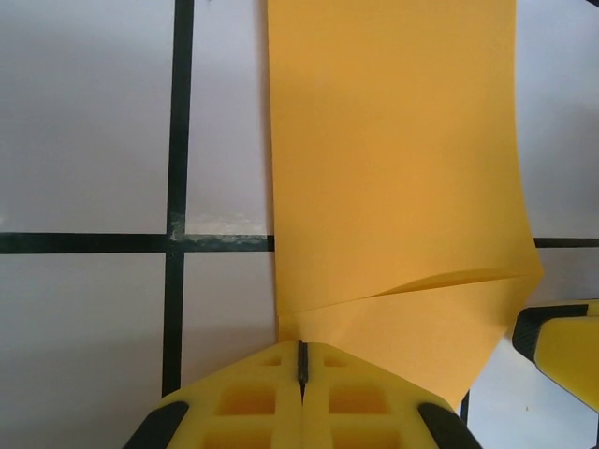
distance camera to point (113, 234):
7.6 cm
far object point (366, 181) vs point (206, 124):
Point (366, 181)
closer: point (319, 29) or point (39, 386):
Point (39, 386)
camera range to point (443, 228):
11.9 cm
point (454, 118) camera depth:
11.9 cm
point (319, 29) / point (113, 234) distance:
7.0 cm
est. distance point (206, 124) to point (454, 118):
8.0 cm
